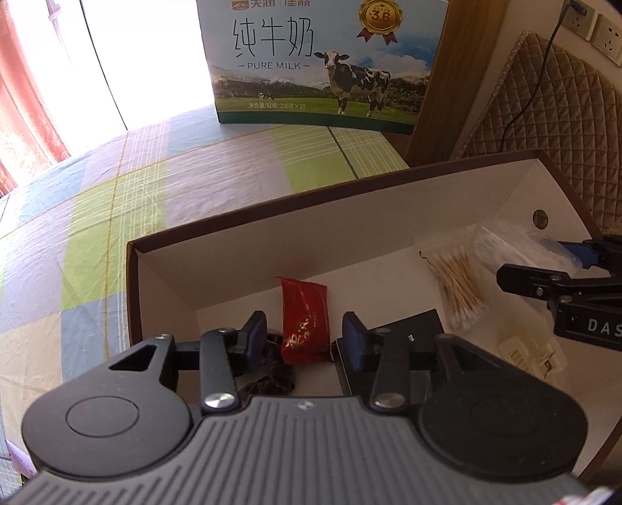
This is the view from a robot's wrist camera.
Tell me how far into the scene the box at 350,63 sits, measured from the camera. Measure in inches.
Roughly 11.2 in.
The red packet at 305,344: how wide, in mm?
About 34 mm across.
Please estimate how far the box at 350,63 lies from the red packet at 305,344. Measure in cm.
I get 29.9 cm.
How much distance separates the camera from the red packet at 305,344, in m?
It's 0.198 m away.
